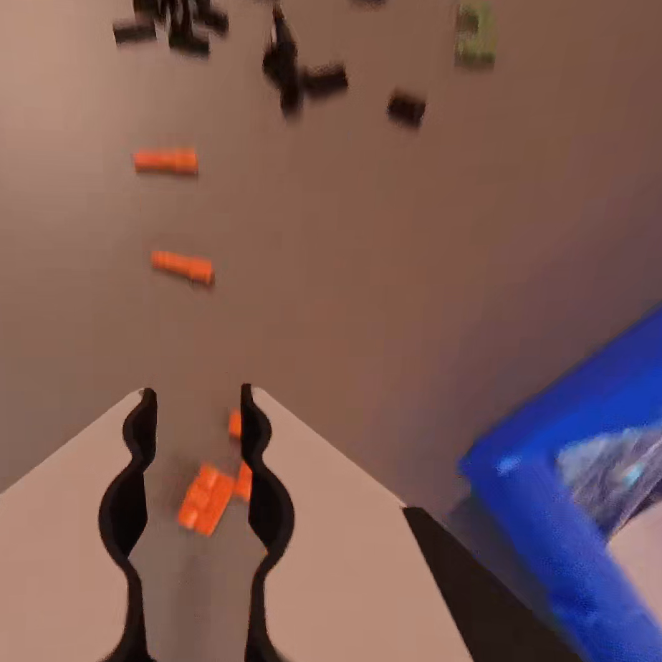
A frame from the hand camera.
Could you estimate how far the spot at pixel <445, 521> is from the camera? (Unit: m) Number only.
0.242
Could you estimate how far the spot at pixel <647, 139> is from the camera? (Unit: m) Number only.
0.300
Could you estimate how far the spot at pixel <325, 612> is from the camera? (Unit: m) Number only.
0.072
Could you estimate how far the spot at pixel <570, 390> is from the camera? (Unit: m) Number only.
0.231
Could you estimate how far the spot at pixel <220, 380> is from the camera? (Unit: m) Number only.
0.226
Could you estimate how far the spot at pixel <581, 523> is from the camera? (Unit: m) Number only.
0.200
